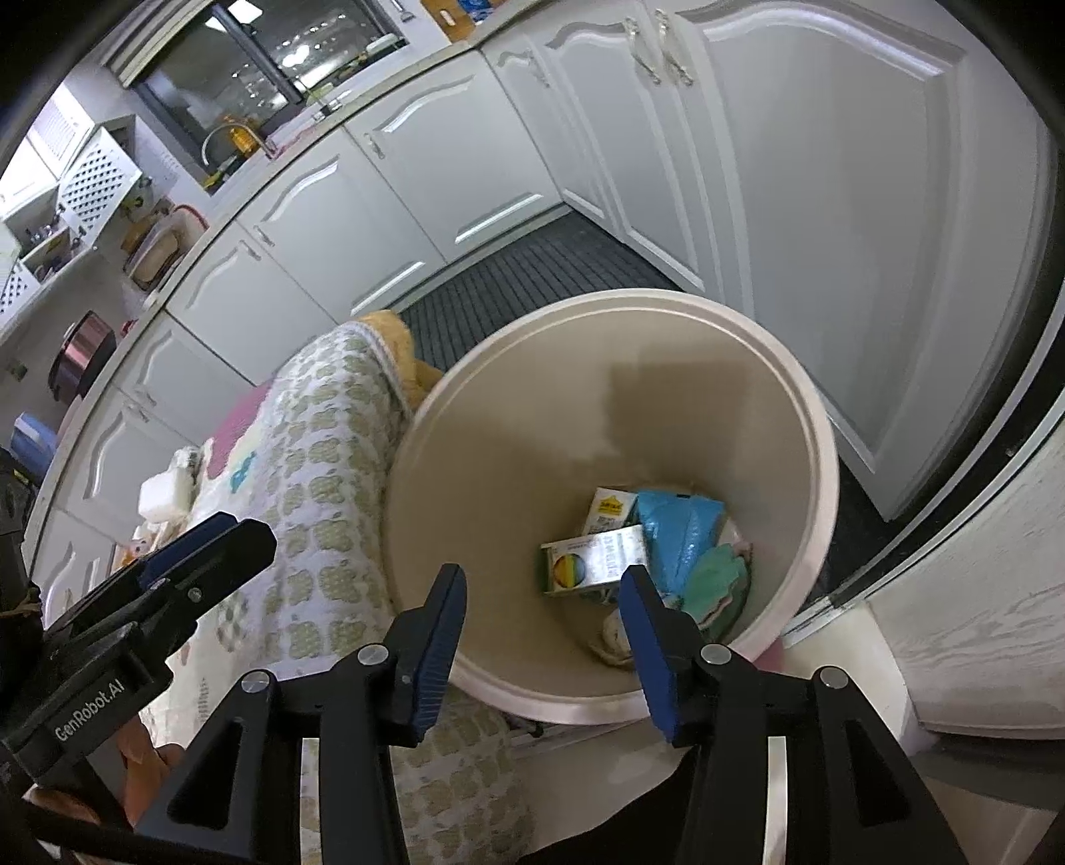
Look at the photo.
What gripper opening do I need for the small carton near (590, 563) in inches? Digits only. 2.4
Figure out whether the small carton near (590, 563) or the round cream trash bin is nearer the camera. round cream trash bin
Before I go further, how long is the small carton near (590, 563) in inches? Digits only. 4.0
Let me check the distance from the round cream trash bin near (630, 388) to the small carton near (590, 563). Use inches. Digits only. 6.7
